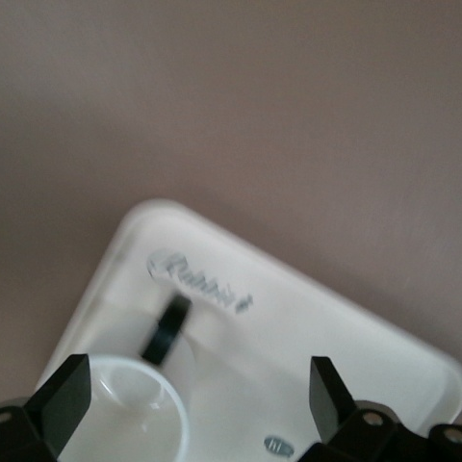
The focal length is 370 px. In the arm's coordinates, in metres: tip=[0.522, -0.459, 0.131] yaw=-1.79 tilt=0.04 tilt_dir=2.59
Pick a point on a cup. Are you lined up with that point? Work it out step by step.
Cup: at (141, 361)
Going straight down, the gripper lands at: (212, 292)
Gap right in the picture ≈ -0.041 m
Gap up in the picture ≈ -0.020 m
Picture right, in the arm's axes = (cos(yaw), sin(yaw)) = (cos(-1.79), sin(-1.79)) = (-0.217, -0.976)
Picture up, in the arm's axes = (-sin(yaw), cos(yaw)) = (0.976, -0.217)
Move = gap right · picture right + gap up · picture up = -0.041 · (-0.217, -0.976) + (-0.020) · (0.976, -0.217) = (-0.011, 0.044) m
Target = tip + move = (0.522, -0.459) + (-0.011, 0.044) = (0.511, -0.415) m
Distance to move = √((-0.011)² + 0.044²) = 0.045 m
Lined up (within 0.02 m)? 0.045 ≥ 0.02, so no
